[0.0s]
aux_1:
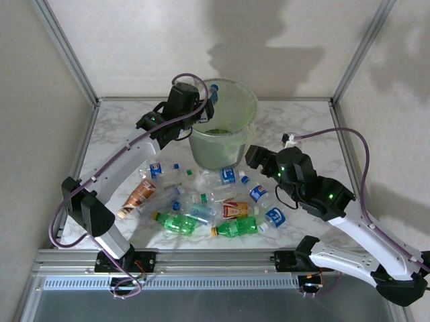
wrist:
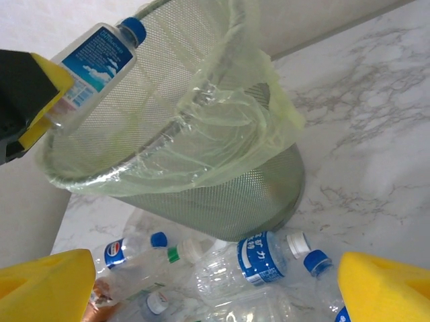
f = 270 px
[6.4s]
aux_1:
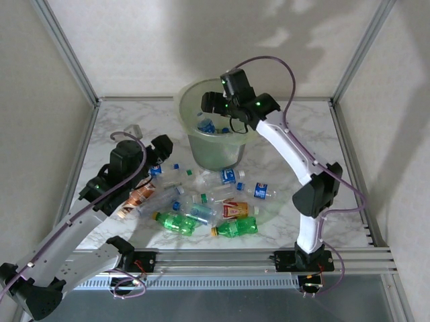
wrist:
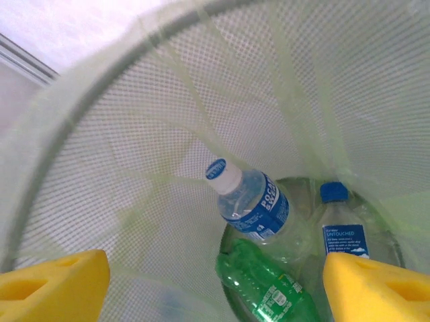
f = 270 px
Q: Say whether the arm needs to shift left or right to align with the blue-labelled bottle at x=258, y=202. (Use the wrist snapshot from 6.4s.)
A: Right.
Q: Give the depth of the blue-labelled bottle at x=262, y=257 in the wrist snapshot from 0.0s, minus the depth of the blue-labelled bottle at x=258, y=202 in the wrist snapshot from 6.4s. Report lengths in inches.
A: 3.2 inches.
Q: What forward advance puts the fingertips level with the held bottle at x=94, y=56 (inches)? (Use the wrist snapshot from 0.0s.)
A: 7.9 inches.
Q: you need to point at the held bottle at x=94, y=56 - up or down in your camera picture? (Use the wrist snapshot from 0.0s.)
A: Up.
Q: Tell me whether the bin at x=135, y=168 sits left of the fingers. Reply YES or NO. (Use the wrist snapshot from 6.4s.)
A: YES.
